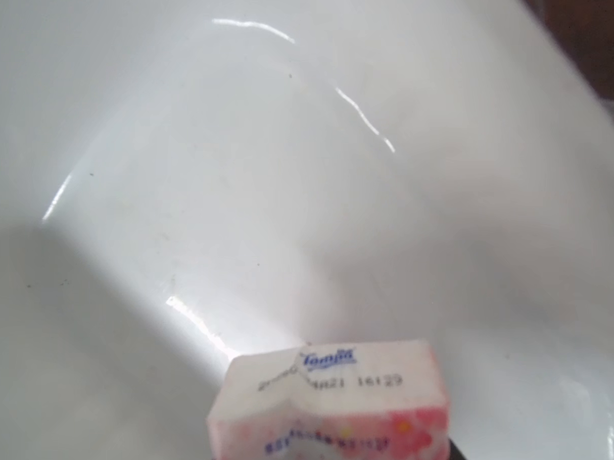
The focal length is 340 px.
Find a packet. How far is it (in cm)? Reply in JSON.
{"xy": [330, 421], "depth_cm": 6.7}
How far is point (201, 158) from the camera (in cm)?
11.4
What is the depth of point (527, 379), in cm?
12.6
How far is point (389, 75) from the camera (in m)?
0.109
